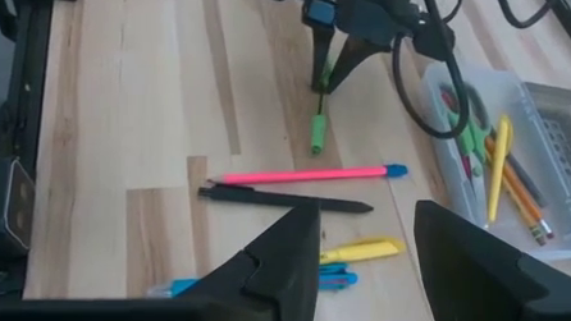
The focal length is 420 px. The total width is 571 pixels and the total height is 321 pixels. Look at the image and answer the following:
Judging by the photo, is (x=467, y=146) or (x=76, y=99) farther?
(x=467, y=146)

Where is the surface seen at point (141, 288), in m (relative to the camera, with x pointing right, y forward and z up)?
(-0.092, 0.284, -0.083)

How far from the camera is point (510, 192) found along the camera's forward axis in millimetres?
409

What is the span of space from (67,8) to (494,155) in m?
0.426

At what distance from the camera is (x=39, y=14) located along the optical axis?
1.191 feet

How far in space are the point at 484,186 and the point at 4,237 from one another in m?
0.381

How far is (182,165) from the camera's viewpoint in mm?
333

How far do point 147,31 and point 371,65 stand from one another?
230mm

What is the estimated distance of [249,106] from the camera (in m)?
0.377

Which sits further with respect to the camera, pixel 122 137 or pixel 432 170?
pixel 432 170

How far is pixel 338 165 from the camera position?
0.375 meters

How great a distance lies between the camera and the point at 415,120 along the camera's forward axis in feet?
1.388

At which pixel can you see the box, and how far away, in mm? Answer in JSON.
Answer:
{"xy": [553, 166], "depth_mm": 408}

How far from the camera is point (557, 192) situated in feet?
1.313

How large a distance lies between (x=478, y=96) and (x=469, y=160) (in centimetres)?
9.7

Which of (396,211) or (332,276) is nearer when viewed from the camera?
(332,276)

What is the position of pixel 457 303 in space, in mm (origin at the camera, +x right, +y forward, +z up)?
(33, 78, -28)

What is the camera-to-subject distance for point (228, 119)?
1.198ft
